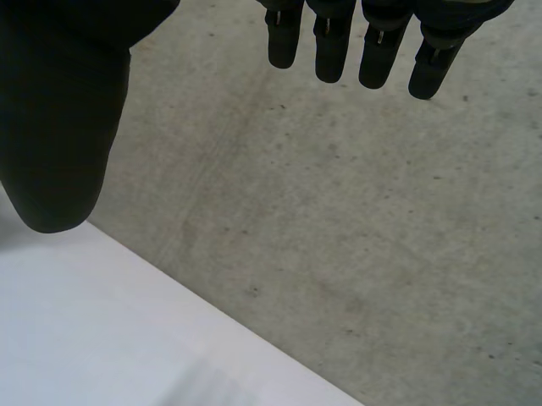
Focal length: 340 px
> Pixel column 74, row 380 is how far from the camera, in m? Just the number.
0.358
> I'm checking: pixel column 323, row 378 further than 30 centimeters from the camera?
Yes.
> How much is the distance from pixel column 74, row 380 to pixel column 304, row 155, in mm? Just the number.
501
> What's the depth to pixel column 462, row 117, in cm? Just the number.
60.5
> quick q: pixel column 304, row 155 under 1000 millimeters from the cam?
Yes.
